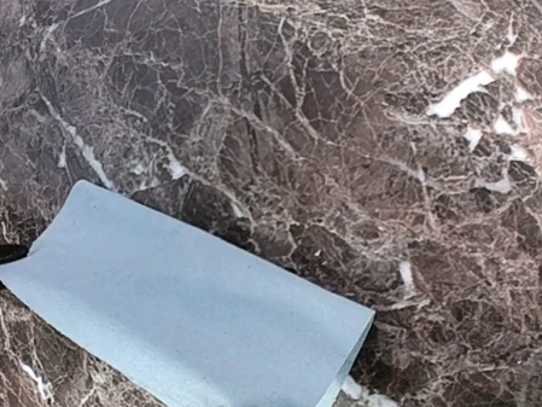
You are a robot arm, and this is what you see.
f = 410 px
<question>Camera distance of the point at [409, 256]? Use cm.</question>
<answer>12.4</answer>
<question>Quick one: the point at [74, 374] or the point at [280, 220], which is farther out from the camera?</question>
<answer>point at [74, 374]</answer>
<question>Which is the more faraway one, the point at [257, 280] or the point at [42, 68]?</question>
<answer>point at [42, 68]</answer>
<question>How far from the point at [42, 68] is the point at [257, 280]? Use cm.</question>
<answer>18.0</answer>
<question>Compute the norm of the vector from the point at [409, 256] to the point at [130, 131]. Use cm.</question>
<answer>12.4</answer>
<question>Need depth of the point at [150, 69] from the camera. Use cm.</question>
<answer>17.3</answer>
<question>Let me know the depth of the point at [130, 131]. Use cm.</question>
<answer>17.2</answer>
